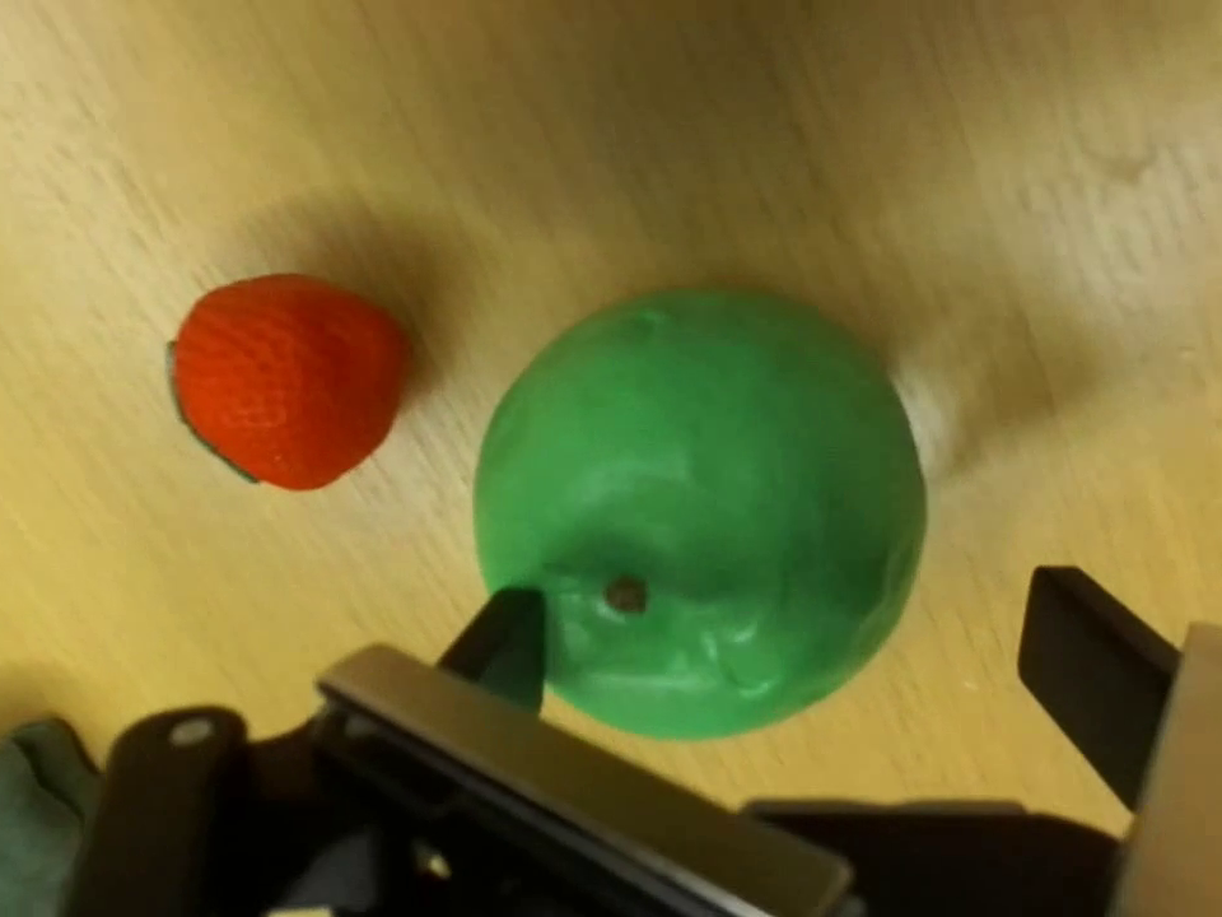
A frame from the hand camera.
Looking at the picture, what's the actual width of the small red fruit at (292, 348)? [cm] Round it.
Just about 4 cm.
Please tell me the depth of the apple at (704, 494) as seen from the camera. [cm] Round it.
About 14 cm from the camera.
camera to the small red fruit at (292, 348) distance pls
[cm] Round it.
Close to 18 cm.
